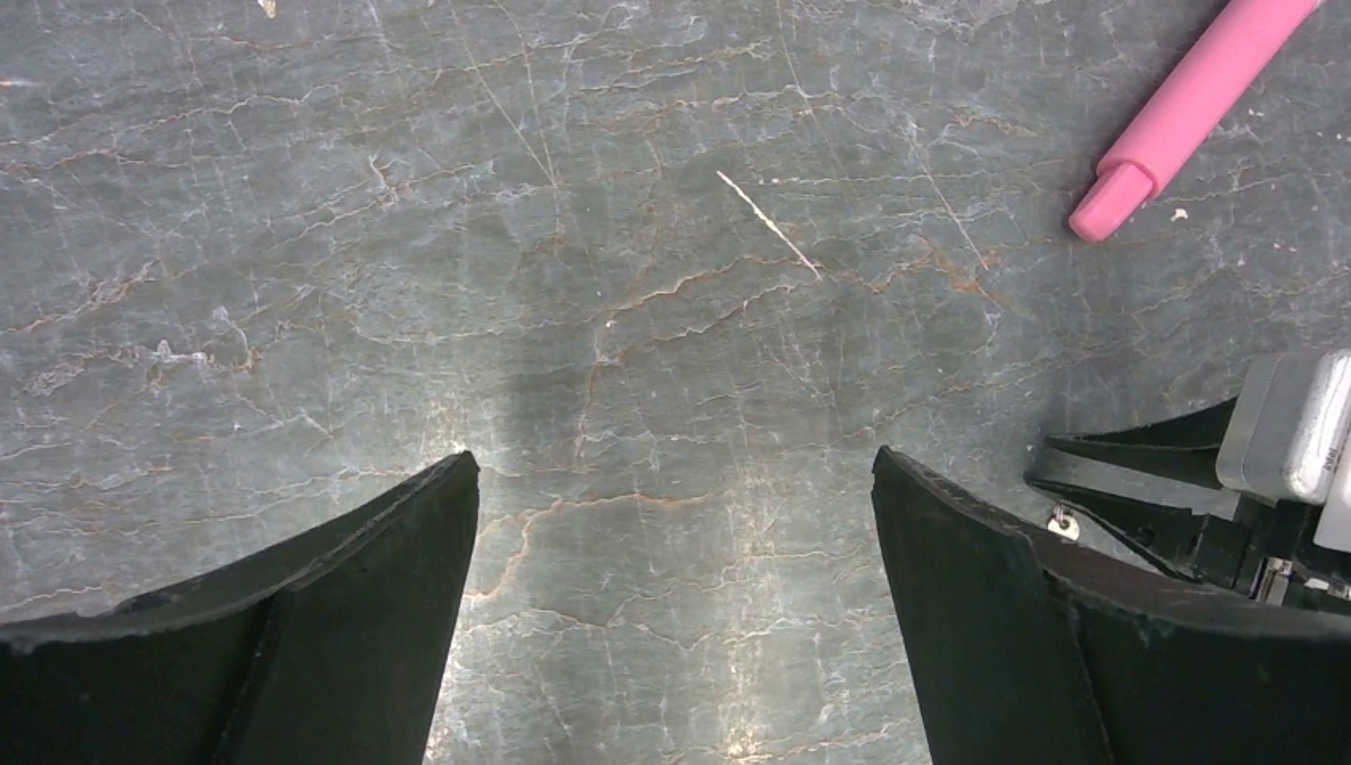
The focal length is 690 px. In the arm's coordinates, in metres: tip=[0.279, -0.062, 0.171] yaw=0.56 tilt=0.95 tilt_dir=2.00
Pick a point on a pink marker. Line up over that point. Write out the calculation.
Pink marker: pixel (1235, 48)
Spot straight below the gripper: (615, 448)
Offset right in the picture ≈ 0.300 m
Offset up in the picture ≈ 0.197 m
Picture right, in the arm's axes = (cos(yaw), sin(yaw)) = (cos(0.56), sin(0.56)) = (0.847, 0.531)
Picture up, in the arm's axes = (-sin(yaw), cos(yaw)) = (-0.531, 0.847)
Move = offset right · picture right + offset up · picture up = 0.300 · (0.847, 0.531) + 0.197 · (-0.531, 0.847) = (0.149, 0.326) m
Goal = tip + move = (0.279, -0.062) + (0.149, 0.326) = (0.428, 0.264) m
Distance to move = √(0.149² + 0.326²) = 0.358 m
Already lined up (within 0.02 m)? 0.358 ≥ 0.02, so no
